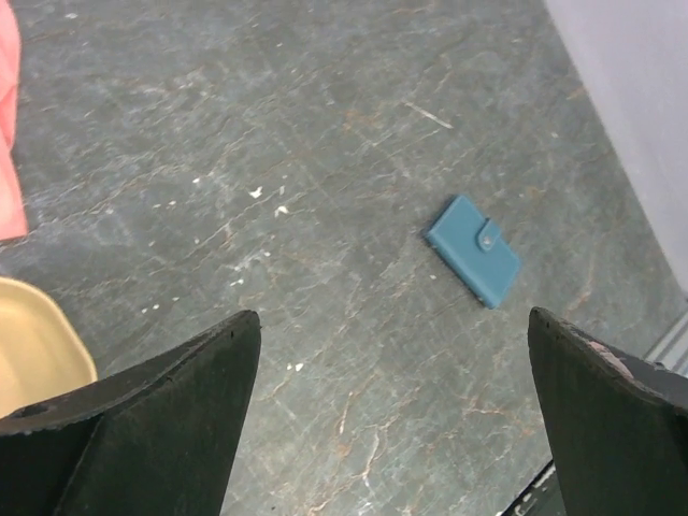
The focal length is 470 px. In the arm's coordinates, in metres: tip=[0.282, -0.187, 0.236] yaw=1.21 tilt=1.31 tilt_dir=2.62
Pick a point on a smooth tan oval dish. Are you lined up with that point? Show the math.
Smooth tan oval dish: at (12, 355)
Spot straight below the gripper: (223, 388)
Gap right in the image ≈ -0.120 m
Gap up in the image ≈ 0.010 m
Image right, in the arm's axes = (cos(yaw), sin(yaw)) = (cos(1.21), sin(1.21)) = (0.353, 0.936)
Image up, in the arm's axes = (-sin(yaw), cos(yaw)) = (-0.936, 0.353)
Move = gap right × image right + gap up × image up = -0.120 × (0.353, 0.936) + 0.010 × (-0.936, 0.353) = (-0.052, -0.109) m
Goal = tip + move = (0.282, -0.187) + (-0.052, -0.109) = (0.230, -0.296) m
Length of the move = √((-0.052)² + (-0.109)²) = 0.121 m
Lined up (within 0.02 m)? 0.121 ≥ 0.02, so no
